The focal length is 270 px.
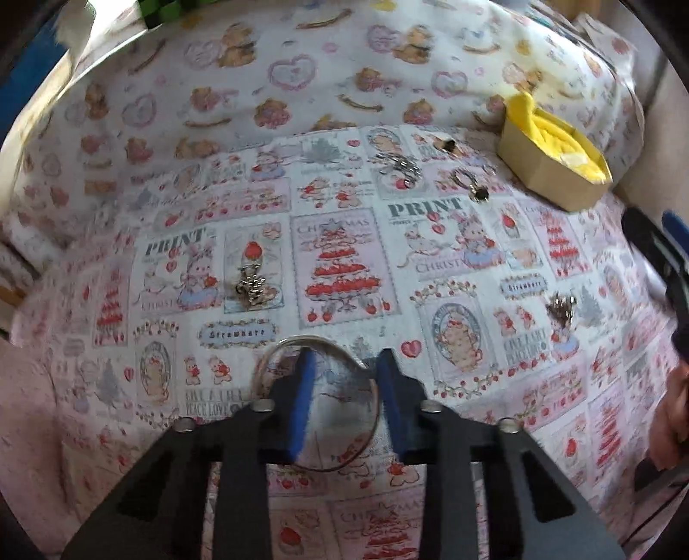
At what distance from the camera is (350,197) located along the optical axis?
17.0 cm

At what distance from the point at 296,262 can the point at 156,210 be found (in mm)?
140

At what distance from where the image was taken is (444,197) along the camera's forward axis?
0.170 meters

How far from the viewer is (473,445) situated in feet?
0.199

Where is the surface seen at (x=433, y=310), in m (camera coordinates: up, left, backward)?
(-0.012, -0.049, -0.137)

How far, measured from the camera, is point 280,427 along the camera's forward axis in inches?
2.78

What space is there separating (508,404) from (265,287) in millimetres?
150

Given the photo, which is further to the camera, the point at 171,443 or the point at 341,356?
the point at 341,356

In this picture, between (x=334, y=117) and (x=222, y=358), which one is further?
(x=334, y=117)

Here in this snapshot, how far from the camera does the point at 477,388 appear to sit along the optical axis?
0.117 m

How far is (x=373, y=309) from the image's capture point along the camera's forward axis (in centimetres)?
13.8

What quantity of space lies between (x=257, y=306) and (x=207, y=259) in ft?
0.158

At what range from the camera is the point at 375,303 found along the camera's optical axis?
140mm

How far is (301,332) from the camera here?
0.438 feet

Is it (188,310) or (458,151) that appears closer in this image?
(188,310)

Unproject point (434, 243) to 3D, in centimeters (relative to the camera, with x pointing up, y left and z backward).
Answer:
(2.7, -5.6, -15.4)

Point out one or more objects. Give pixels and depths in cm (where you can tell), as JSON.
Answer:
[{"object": "dark stone", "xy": [482, 193], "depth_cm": 16.9}, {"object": "silver bangle", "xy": [276, 349]}]
